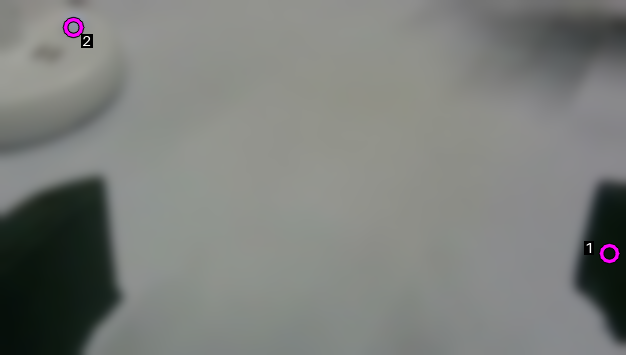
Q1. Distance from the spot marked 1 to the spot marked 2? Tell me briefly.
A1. 28.0 centimetres or so.

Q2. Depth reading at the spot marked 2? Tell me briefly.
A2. 26.5 centimetres.

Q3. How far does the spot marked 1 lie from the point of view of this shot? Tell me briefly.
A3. Somewhere near 8.1 centimetres.

